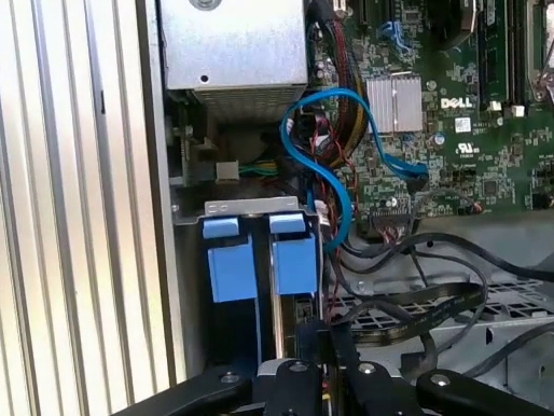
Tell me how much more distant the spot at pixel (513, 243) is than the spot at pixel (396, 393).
0.276 m
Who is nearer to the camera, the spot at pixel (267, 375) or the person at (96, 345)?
I can't tell, because I don't see any person.
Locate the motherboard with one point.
(460, 108)
